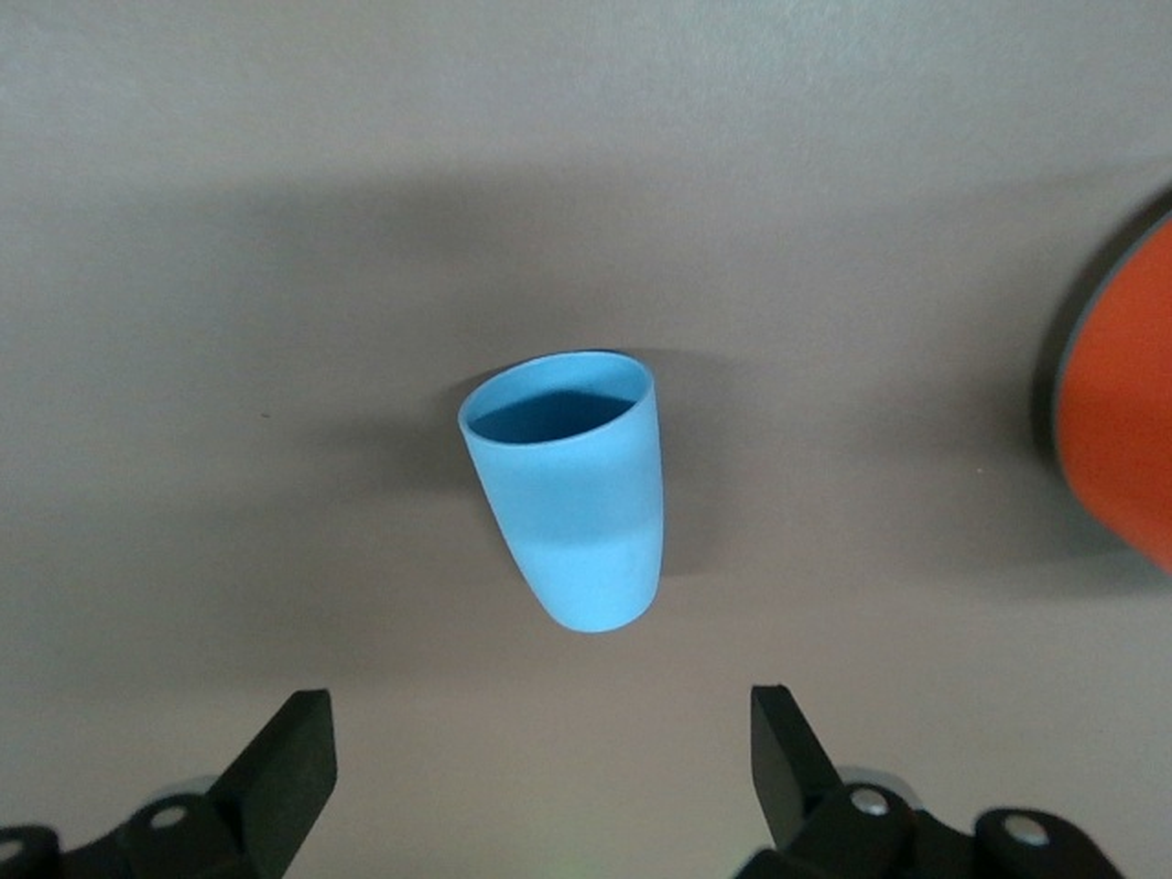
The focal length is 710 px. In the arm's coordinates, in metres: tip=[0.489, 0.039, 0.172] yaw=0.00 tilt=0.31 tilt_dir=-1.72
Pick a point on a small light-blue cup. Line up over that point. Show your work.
Small light-blue cup: pixel (552, 466)
Spot straight below the gripper: (571, 482)
Error right in the picture ~ -0.007 m
Error up in the picture ~ 0.008 m
Picture right, in the arm's axes = (cos(yaw), sin(yaw)) = (cos(0.00), sin(0.00)) = (1.000, 0.000)
Picture up, in the arm's axes = (-sin(yaw), cos(yaw)) = (0.000, 1.000)
Move = error right * picture right + error up * picture up = -0.007 * (1.000, 0.000) + 0.008 * (0.000, 1.000) = (-0.007, 0.008) m
Goal = tip + move = (0.489, 0.039) + (-0.007, 0.008) = (0.482, 0.047) m
Distance to move = sqrt((-0.007)**2 + 0.008**2) = 0.011 m
Lined up to begin with (within 0.02 m)? 0.011 < 0.02, so yes
